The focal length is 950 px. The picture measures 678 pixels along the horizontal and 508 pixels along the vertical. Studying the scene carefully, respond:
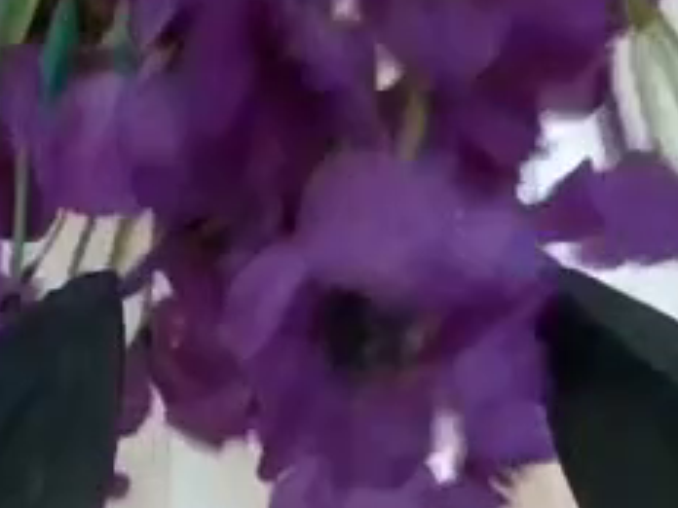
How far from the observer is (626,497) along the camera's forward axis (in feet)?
0.294

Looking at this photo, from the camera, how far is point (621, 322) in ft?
0.303

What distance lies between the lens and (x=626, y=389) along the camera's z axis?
0.088 m

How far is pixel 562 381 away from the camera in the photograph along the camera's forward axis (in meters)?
0.101

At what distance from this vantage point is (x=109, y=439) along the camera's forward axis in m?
0.095

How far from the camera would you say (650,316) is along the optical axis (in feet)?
0.310

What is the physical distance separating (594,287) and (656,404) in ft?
0.066

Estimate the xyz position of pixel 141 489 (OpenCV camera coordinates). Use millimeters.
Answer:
(-64, 75, 309)

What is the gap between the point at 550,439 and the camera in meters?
0.104

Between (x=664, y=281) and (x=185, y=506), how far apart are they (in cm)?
17.2

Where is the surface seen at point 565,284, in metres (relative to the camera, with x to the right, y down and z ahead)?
(0.023, 0.003, 0.102)

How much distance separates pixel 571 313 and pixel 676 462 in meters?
0.021

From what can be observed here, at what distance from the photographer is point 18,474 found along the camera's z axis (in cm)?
7.0

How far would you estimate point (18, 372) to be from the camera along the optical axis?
0.076m

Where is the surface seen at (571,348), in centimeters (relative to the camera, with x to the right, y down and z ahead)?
(2.3, 0.9, 9.8)
